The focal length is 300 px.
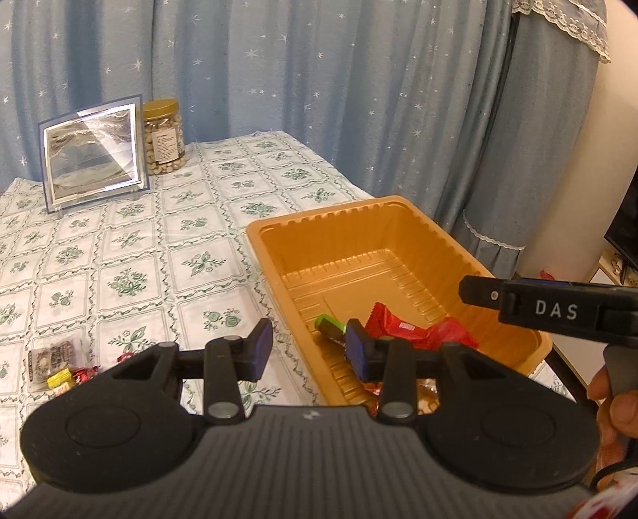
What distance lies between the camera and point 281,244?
32.5 cm

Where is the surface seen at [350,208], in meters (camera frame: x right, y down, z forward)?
(0.046, -0.052, 0.346)

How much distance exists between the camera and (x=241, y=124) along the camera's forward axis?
2.343ft

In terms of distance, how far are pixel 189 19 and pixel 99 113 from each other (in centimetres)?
34.5

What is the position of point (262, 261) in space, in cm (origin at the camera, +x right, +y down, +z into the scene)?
(-4.3, 0.8, 26.8)

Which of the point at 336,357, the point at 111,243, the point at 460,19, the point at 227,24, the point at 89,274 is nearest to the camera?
the point at 336,357

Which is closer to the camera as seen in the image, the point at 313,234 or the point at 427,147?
the point at 313,234

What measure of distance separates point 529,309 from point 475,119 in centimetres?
120.9

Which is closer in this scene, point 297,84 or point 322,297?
point 322,297

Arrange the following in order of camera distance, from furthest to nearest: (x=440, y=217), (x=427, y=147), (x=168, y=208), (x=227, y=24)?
(x=440, y=217)
(x=427, y=147)
(x=227, y=24)
(x=168, y=208)

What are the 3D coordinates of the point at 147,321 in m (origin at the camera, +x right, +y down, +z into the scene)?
(-0.171, 0.072, 0.273)

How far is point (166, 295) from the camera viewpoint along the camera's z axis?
0.303 metres

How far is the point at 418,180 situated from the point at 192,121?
94.1cm

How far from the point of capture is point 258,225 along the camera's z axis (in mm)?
308

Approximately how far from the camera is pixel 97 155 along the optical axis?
0.398 m

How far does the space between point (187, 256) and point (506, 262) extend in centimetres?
134.8

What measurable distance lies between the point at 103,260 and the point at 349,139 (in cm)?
81.2

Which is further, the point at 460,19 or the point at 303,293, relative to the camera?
the point at 460,19

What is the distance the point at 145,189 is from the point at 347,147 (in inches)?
26.75

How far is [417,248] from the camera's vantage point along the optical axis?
0.350 m

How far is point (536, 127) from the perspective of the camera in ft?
2.558

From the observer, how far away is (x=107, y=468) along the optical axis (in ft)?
0.113

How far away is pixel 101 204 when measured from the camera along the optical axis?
42.3cm
